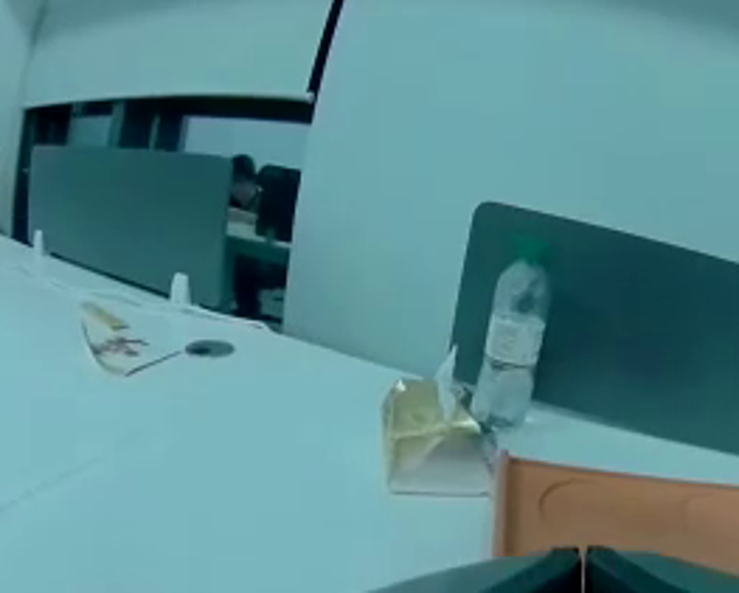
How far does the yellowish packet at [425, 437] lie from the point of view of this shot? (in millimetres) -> 361 mm.
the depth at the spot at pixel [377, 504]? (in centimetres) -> 35.6 cm.
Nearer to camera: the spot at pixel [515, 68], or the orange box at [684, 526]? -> The orange box at [684, 526].
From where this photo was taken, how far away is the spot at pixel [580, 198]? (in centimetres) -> 70.9 cm.
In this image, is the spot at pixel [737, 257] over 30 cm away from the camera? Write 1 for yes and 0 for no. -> 1
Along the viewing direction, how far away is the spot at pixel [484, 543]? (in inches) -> 11.9 in.
